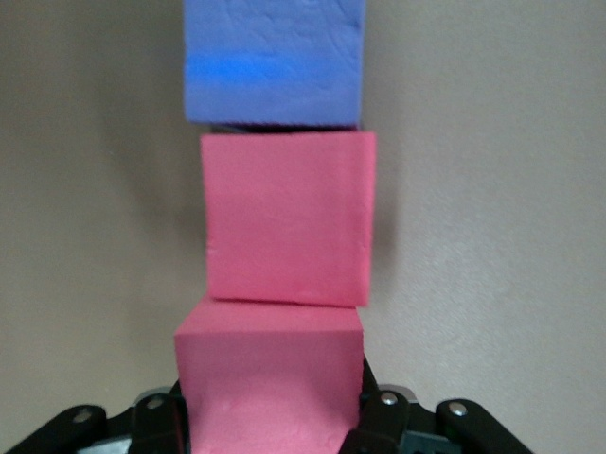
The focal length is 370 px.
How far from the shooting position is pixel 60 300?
0.212 meters

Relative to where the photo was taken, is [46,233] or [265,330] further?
[46,233]

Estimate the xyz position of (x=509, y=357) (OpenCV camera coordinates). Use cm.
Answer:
(10.3, 6.5, 18.2)

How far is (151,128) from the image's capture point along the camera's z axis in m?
0.183

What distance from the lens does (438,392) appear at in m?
0.191

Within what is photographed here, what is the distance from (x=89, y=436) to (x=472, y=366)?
0.169 metres

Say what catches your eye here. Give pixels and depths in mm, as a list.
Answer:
- red block (270, 374): 116 mm
- purple block (276, 57): 107 mm

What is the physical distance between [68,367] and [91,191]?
11.2 cm

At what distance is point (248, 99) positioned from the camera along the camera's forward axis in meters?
0.109

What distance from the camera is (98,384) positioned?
22.0 cm

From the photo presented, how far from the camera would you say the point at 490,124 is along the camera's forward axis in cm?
16.2

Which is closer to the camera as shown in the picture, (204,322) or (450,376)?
(204,322)

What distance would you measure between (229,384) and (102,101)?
0.506 feet

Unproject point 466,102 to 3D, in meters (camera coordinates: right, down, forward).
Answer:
(0.071, -0.056, 0.161)

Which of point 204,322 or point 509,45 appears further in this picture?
point 509,45

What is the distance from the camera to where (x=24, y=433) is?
23.6 cm

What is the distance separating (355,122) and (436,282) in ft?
0.345

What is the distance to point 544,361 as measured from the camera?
180mm
